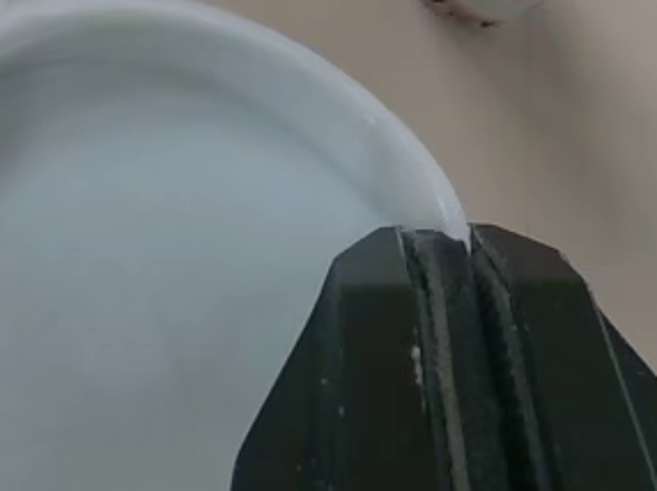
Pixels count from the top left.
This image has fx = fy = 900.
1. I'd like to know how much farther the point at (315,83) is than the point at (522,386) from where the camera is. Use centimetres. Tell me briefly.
Roughly 4.1 centimetres.
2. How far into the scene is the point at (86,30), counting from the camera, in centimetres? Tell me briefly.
Maybe 9.2 centimetres.
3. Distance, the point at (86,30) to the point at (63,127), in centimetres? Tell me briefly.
Best guess: 1.2 centimetres.
